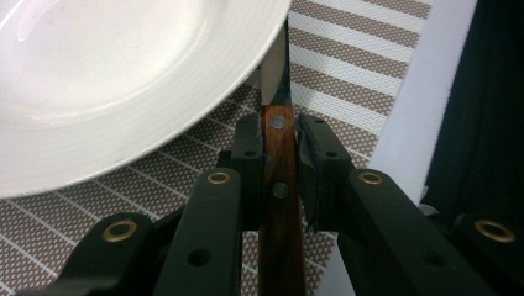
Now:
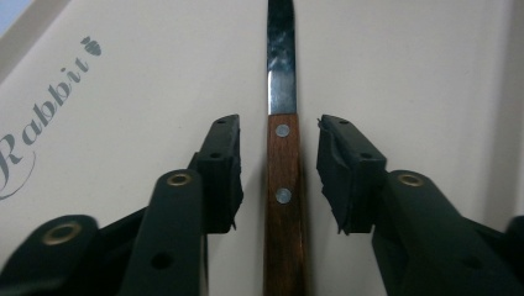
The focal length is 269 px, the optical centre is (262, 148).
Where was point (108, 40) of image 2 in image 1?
out of view
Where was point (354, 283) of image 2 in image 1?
out of view
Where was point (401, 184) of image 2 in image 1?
on the gripper
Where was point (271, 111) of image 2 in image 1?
moved
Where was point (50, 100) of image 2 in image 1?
out of view
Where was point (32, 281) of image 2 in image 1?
on the gripper
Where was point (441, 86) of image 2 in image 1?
out of view
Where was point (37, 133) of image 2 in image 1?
out of view
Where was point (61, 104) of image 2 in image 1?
out of view
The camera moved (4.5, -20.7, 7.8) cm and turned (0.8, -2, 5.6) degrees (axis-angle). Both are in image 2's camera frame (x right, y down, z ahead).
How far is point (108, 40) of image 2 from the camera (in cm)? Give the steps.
Same point in image 1: out of view, so can't triangulate
Estimated depth ≈ 16.3 cm
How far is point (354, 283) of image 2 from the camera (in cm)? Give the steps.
Same point in image 1: out of view, so can't triangulate
Estimated depth ≈ 9.6 cm
